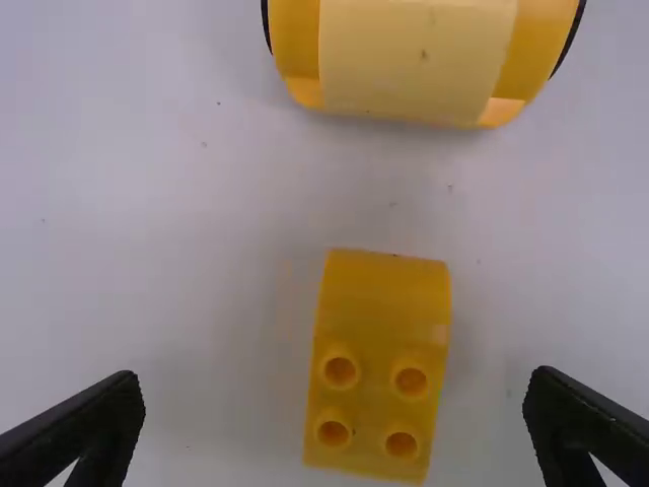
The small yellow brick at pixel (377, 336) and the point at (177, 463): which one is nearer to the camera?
small yellow brick at pixel (377, 336)
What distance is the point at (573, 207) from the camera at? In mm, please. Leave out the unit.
102
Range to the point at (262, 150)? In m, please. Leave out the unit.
0.109
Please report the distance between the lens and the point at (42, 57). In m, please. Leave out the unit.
0.112
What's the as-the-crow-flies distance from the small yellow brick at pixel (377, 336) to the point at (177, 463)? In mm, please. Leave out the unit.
88
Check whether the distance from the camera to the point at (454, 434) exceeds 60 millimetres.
Yes.
